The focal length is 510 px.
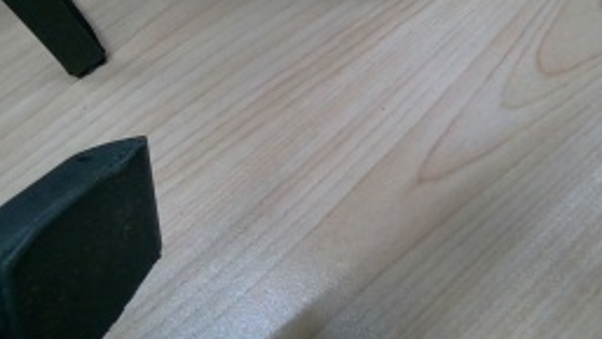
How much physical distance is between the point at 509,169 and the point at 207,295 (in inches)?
5.17

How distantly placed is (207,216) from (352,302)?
0.247 ft

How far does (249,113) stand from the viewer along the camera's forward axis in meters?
0.251

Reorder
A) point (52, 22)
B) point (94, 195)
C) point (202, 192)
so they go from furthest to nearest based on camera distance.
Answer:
point (52, 22), point (202, 192), point (94, 195)

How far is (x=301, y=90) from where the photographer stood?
250 millimetres

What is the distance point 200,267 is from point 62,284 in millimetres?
145

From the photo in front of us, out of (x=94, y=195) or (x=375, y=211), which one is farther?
(x=375, y=211)

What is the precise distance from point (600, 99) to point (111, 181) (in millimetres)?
203

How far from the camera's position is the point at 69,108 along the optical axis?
28.4 cm

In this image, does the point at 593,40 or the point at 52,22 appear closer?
the point at 593,40

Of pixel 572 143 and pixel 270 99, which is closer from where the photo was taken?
pixel 572 143

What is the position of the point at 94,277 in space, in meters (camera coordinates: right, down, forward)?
(-0.031, 0.016, 0.081)

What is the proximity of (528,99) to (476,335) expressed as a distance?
0.343 feet

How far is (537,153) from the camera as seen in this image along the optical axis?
202mm

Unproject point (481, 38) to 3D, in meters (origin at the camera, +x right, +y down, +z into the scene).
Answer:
(0.088, -0.064, 0.238)

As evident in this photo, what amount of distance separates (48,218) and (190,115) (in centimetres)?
19.3

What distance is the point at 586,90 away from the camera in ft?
0.689

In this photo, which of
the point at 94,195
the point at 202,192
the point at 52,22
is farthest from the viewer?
the point at 52,22

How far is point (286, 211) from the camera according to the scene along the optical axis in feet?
0.718

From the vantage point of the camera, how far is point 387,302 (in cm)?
18.9

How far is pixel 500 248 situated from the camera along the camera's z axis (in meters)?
0.187

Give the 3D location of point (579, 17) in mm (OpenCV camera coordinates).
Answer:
(135, -73, 229)

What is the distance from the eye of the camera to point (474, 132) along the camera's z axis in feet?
0.703
